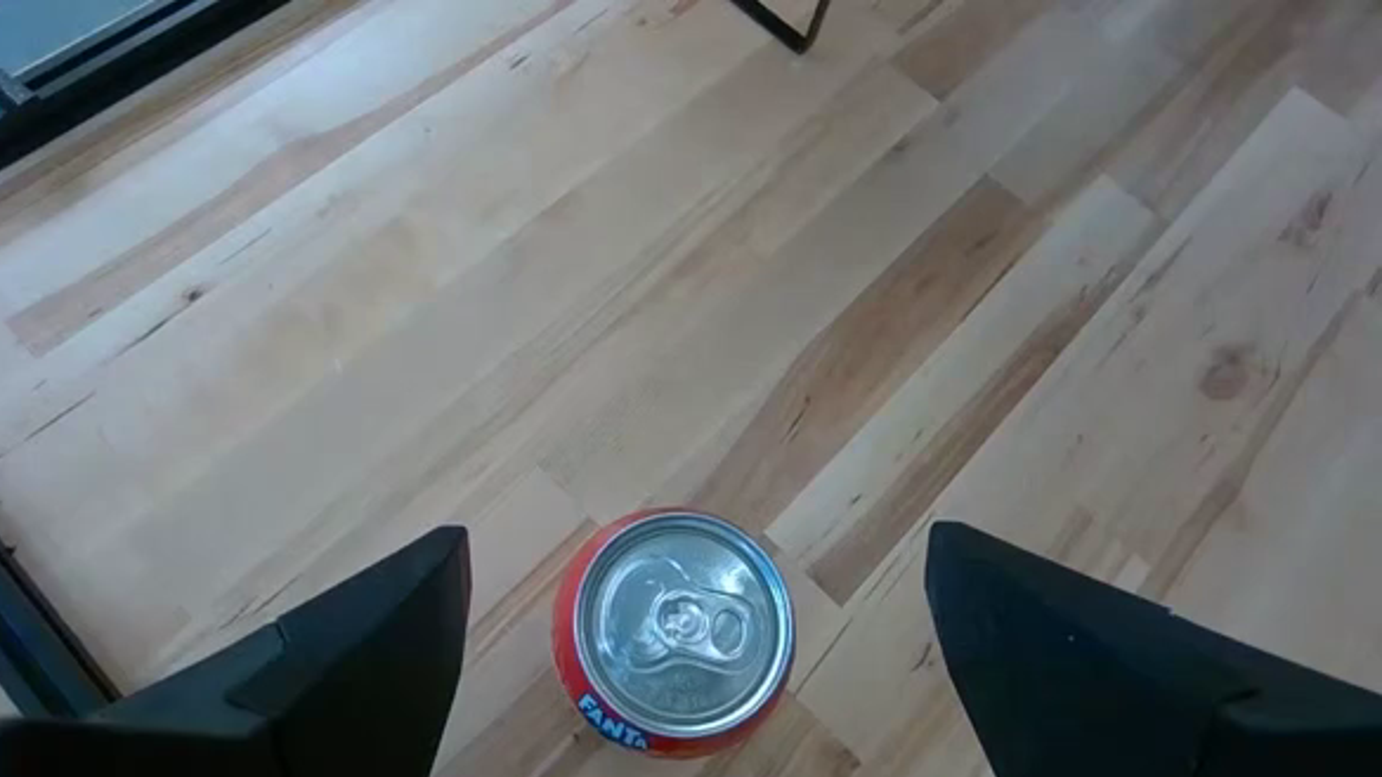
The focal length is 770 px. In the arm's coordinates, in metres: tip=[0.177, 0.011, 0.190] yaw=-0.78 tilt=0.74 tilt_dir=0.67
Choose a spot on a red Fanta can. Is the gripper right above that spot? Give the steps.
Red Fanta can: at (674, 627)
Spot straight below the gripper: (638, 636)
Offset right in the picture ~ 0.009 m
Offset up in the picture ~ 0.002 m
Picture right, in the arm's axes = (cos(yaw), sin(yaw)) = (cos(-0.78), sin(-0.78)) = (0.711, -0.703)
Picture up, in the arm's axes = (-sin(yaw), cos(yaw)) = (0.703, 0.711)
Move = offset right * picture right + offset up * picture up = 0.009 * (0.711, -0.703) + 0.002 * (0.703, 0.711) = (0.008, -0.005) m
New position = tip + move = (0.177, 0.011) + (0.008, -0.005) = (0.185, 0.006) m
Distance to move = sqrt(0.008**2 + (-0.005)**2) = 0.009 m
Lined up (within 0.02 m)? 0.009 < 0.02, so yes
